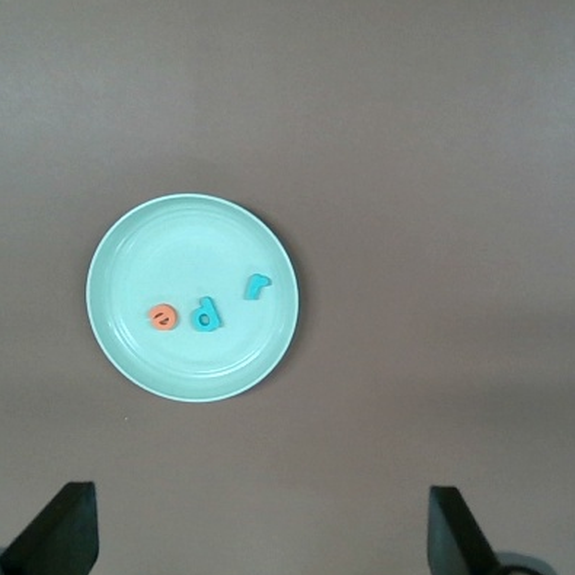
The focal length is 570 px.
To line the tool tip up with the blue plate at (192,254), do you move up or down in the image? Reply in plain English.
Up, as the camera sees it.

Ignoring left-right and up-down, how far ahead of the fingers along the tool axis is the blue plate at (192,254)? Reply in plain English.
38.3 cm from the fingertips.

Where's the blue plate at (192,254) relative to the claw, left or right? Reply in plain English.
Pretty sure it's left.

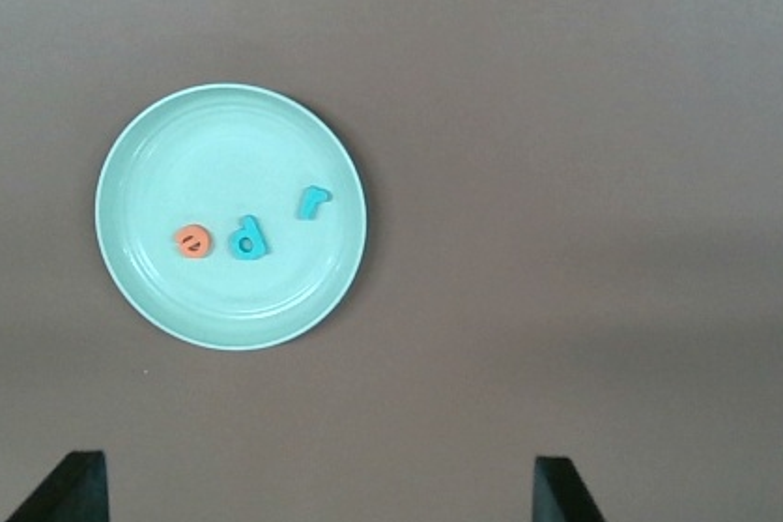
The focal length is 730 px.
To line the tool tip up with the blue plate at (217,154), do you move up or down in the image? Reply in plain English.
Up, as the camera sees it.

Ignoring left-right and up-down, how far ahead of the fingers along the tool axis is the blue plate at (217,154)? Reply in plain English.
38.5 cm from the fingertips.

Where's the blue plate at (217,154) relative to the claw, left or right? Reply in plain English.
Pretty sure it's left.

